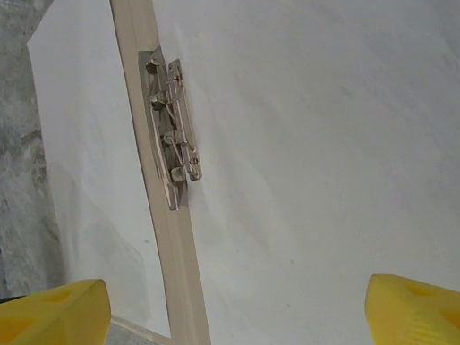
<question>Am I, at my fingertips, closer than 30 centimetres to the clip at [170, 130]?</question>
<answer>yes</answer>
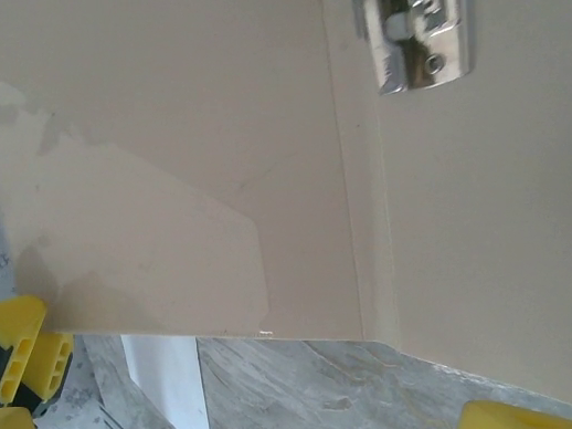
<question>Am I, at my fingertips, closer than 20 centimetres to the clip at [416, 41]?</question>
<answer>yes</answer>
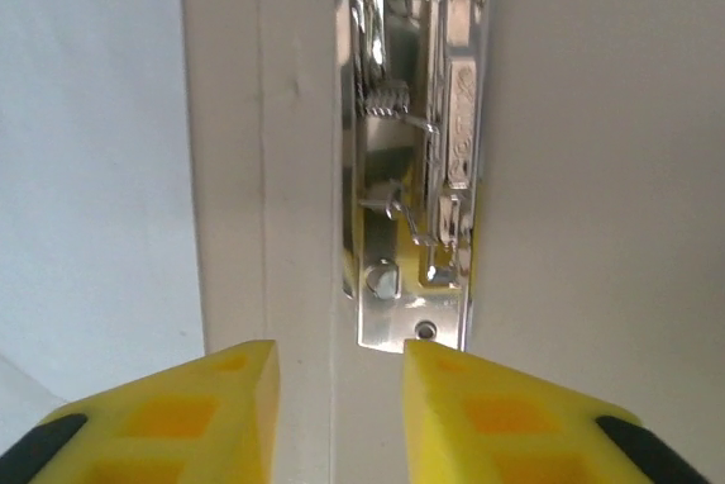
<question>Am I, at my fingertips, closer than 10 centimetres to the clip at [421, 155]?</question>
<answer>yes</answer>
